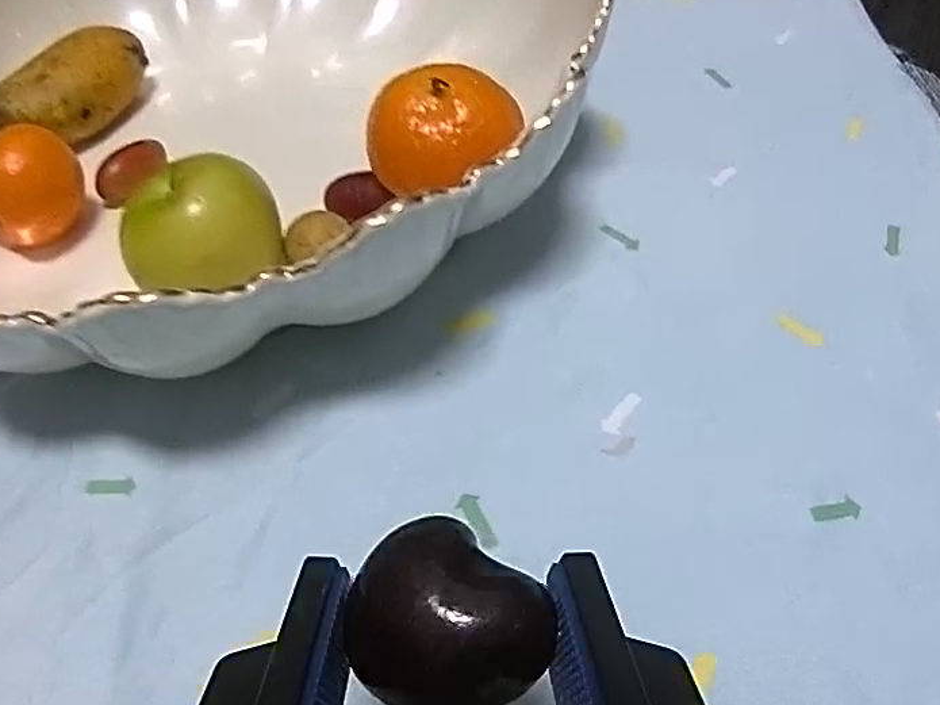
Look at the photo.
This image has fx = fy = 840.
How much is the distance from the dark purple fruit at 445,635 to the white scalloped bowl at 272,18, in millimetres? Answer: 320 millimetres
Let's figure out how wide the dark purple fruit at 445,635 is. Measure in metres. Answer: 0.029 metres
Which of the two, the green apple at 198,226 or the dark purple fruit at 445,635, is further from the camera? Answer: the green apple
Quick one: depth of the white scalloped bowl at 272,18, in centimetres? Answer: 35.2 centimetres
